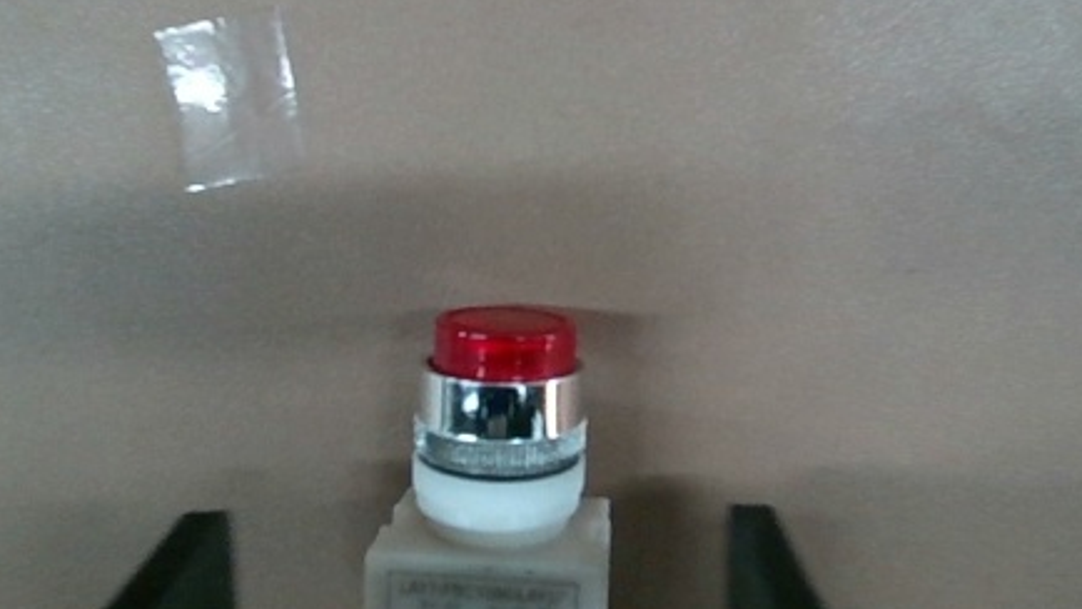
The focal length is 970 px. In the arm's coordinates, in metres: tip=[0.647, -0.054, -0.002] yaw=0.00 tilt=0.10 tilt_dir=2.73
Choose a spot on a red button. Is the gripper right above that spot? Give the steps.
Red button: at (489, 552)
Spot straight below the gripper: (483, 541)
Offset right in the image: about 0.004 m
Offset up in the image: about 0.005 m
Image right, in the arm's axes = (cos(yaw), sin(yaw)) = (cos(0.00), sin(0.00)) = (1.000, 0.000)
Image up, in the arm's axes = (-sin(yaw), cos(yaw)) = (0.000, 1.000)
Move = offset right * image right + offset up * image up = 0.004 * (1.000, 0.000) + 0.005 * (0.000, 1.000) = (0.004, 0.005) m
Goal = tip + move = (0.647, -0.054) + (0.004, 0.005) = (0.651, -0.049) m
Length of the move = sqrt(0.004^2 + 0.005^2) = 0.006 m
Lined up (within 0.02 m)? 0.006 < 0.02, so yes
